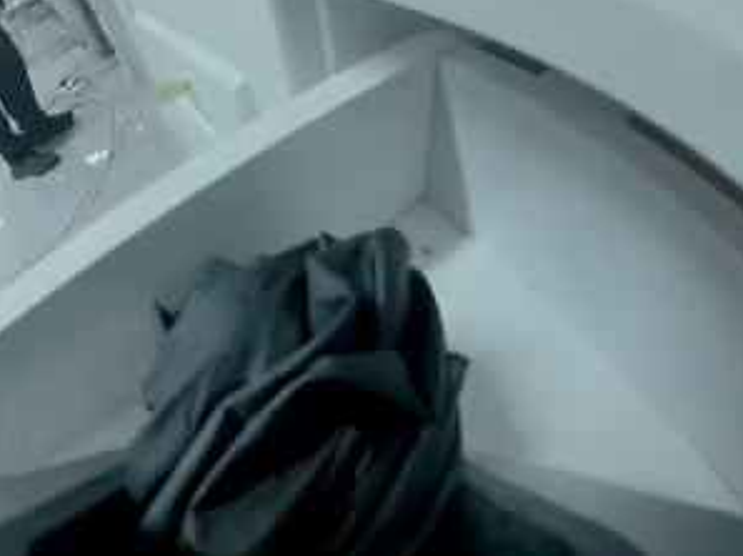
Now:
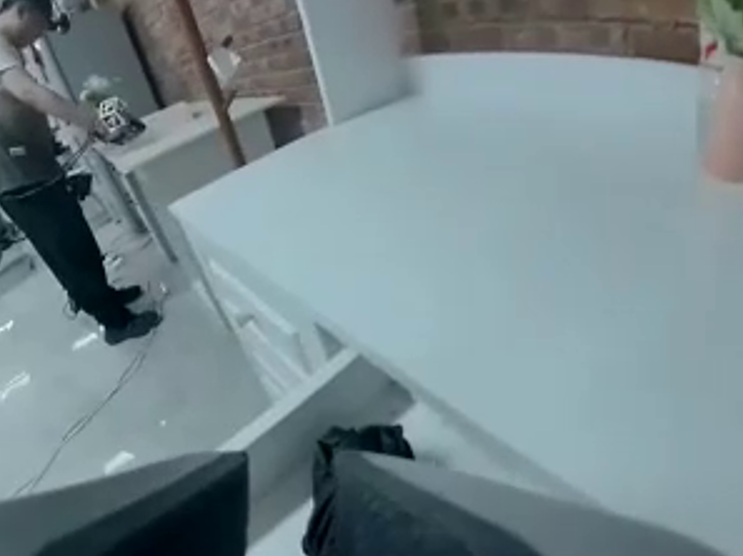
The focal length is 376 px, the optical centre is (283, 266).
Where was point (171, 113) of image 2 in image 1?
out of view
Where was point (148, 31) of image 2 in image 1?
out of view
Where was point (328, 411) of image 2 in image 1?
[279, 241]
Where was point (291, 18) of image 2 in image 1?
out of view
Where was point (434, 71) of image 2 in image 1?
out of view
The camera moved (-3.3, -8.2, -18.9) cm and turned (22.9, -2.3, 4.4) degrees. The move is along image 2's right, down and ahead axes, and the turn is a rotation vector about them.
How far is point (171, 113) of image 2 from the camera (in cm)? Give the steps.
Match in image 1: out of view, so can't triangulate
Depth ~ 148.0 cm
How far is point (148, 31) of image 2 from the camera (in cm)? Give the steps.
Match in image 1: out of view, so can't triangulate
Depth ~ 204.8 cm
